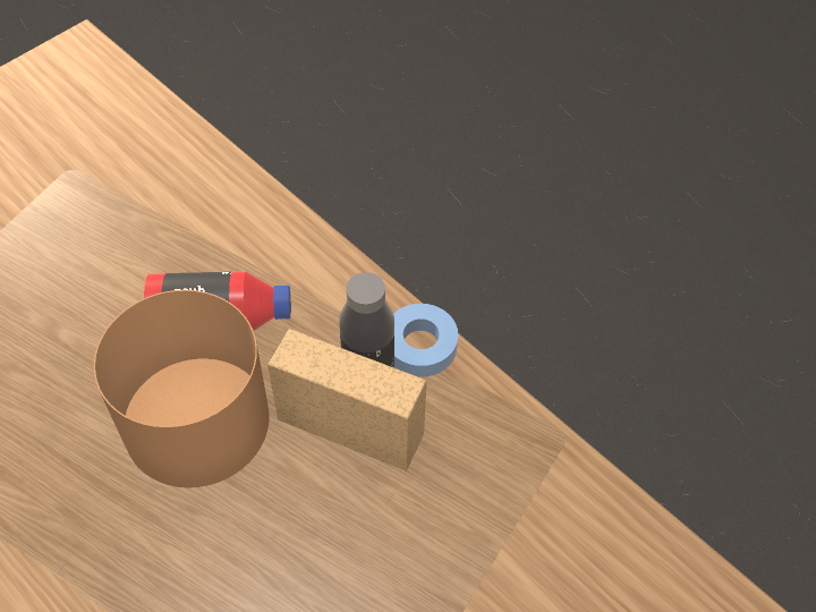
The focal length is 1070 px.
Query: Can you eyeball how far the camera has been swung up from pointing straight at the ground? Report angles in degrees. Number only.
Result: 35
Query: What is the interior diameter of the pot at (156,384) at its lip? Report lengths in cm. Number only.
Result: 12
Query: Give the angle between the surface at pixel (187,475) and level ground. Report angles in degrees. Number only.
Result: 89
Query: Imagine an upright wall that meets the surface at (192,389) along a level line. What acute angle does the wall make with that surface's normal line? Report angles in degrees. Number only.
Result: 0
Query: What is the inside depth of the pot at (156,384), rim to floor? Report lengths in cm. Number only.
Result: 10
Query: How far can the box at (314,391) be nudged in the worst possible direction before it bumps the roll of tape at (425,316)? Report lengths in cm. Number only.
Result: 5
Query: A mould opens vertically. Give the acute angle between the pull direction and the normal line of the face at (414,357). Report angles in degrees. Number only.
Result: 1
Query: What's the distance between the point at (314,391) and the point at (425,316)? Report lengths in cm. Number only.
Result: 15
